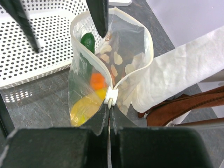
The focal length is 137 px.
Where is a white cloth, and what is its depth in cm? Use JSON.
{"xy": [182, 66], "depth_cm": 16.7}
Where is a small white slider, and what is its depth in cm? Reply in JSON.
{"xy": [110, 97], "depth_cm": 11.7}
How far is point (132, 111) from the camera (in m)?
0.444
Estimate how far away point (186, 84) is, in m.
0.172
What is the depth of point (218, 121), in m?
0.322
